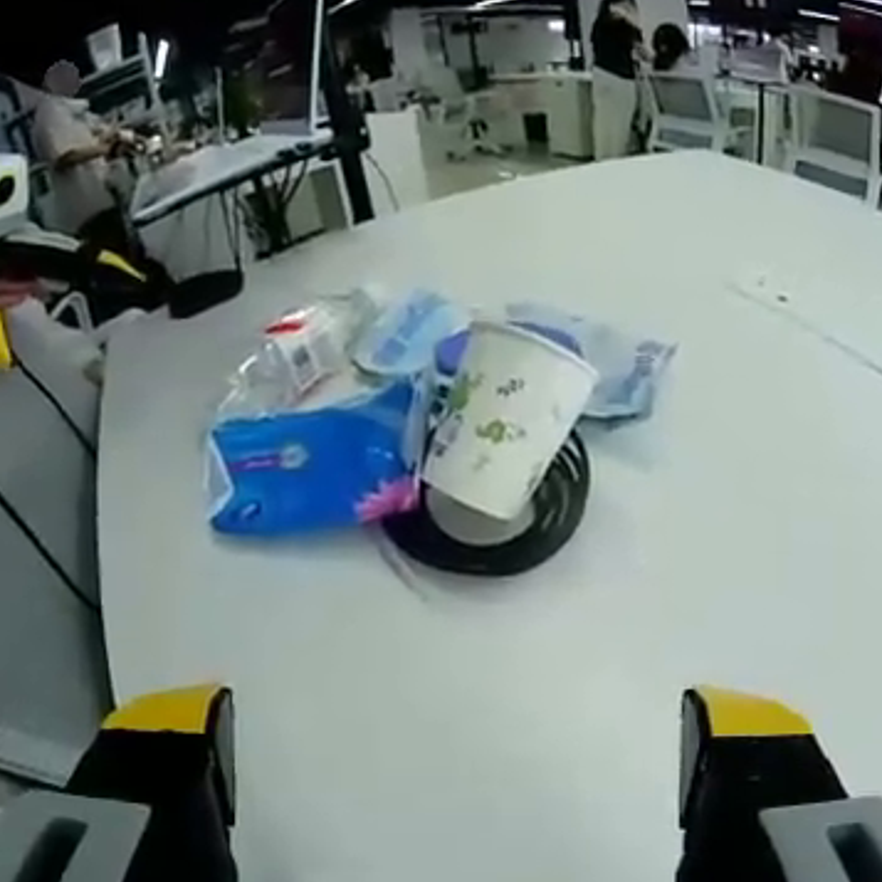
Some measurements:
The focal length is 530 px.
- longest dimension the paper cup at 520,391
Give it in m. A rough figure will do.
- 0.08m
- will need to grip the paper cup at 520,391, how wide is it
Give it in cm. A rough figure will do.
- 6cm
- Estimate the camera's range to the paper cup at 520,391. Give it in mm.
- 226mm
